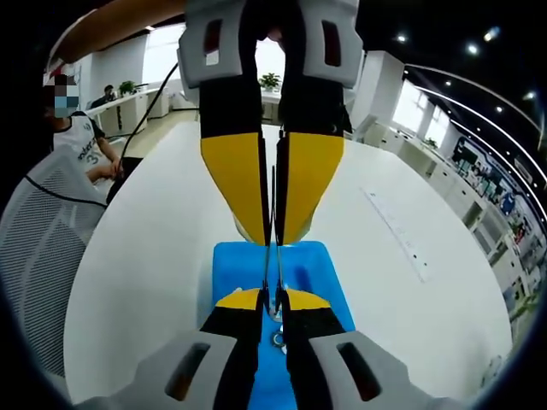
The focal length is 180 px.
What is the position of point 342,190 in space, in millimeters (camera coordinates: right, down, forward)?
(160, -44, 412)

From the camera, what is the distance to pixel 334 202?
0.363 meters

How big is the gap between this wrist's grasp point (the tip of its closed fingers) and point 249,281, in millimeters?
86

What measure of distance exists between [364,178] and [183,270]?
51.5 centimetres

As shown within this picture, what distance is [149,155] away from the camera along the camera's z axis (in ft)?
1.269

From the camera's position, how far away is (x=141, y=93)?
6.809 ft

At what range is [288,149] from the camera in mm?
61

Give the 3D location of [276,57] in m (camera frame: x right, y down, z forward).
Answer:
(0.019, -3.079, 2.738)

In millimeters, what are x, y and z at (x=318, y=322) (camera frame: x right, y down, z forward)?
(19, 51, 68)

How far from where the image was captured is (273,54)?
2.694 metres

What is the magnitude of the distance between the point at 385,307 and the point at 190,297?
258mm

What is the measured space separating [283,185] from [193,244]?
20.4 cm

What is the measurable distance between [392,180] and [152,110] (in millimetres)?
4376

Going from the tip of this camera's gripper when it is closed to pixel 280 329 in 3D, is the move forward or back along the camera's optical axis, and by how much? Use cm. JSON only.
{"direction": "forward", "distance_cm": 3.5}

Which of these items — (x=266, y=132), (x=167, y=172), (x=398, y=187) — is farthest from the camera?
(x=266, y=132)

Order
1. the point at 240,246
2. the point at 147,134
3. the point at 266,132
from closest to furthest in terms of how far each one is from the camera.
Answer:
the point at 240,246
the point at 266,132
the point at 147,134

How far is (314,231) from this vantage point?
290mm

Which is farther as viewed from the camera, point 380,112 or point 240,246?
point 380,112

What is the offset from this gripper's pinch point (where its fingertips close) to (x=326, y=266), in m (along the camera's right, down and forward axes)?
(0.051, 0.001, 0.055)

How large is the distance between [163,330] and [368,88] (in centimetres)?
461.0

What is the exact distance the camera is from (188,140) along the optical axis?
48.7cm

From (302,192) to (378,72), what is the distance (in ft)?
14.817

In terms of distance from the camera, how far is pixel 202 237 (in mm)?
240

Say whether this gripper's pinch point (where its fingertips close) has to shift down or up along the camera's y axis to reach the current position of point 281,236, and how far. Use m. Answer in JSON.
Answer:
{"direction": "up", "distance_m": 0.050}

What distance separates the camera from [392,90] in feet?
9.676

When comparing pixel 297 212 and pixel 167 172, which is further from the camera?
pixel 167 172

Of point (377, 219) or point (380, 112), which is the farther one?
point (380, 112)
